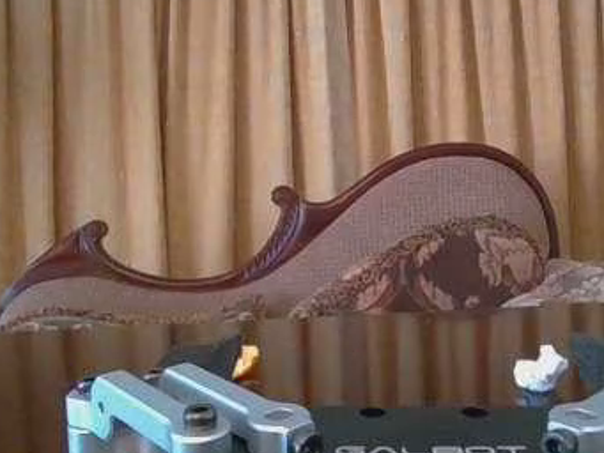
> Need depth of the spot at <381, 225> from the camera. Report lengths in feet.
Around 6.6 feet
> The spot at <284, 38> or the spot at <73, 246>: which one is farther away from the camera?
The spot at <284, 38>
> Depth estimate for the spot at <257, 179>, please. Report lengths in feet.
Around 8.6 feet
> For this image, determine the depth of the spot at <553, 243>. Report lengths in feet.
Around 6.7 feet
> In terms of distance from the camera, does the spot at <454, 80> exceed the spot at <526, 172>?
Yep
